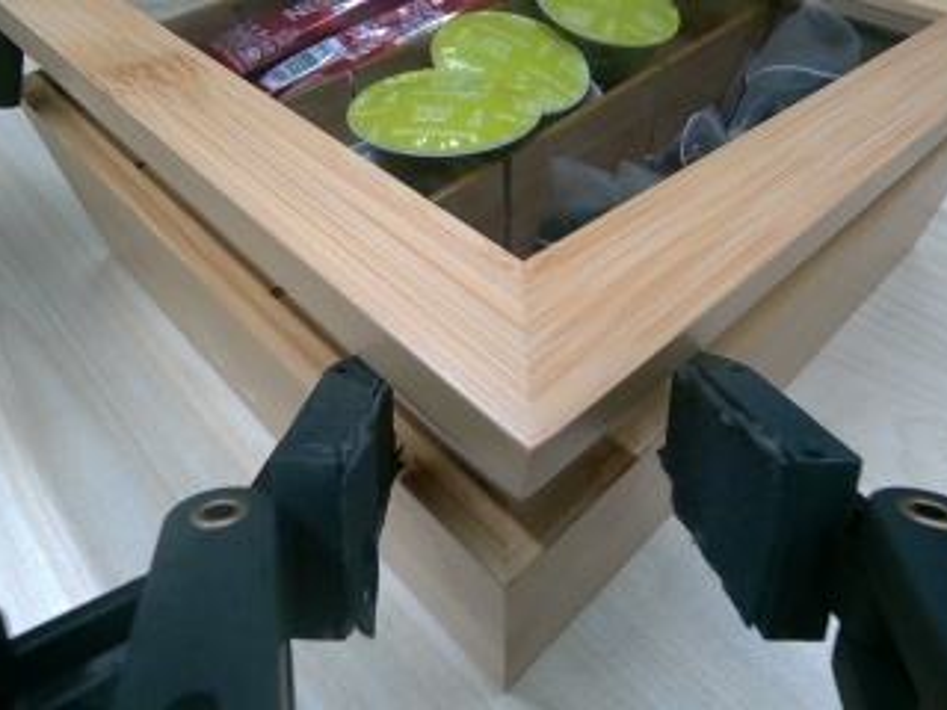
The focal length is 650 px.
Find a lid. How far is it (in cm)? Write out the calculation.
Pixel: (436, 110)
Endpoints: (347, 112), (540, 112)
Size in the image = 540 - 347 = 193 px
Physical size ~ 5.3 cm
Distance from the camera = focal length * physical size / size in the image = 650 * 5.3 / 193 = 17.8 cm
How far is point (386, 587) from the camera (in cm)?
17.3
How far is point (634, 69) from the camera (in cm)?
22.1
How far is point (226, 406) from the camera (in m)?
0.21
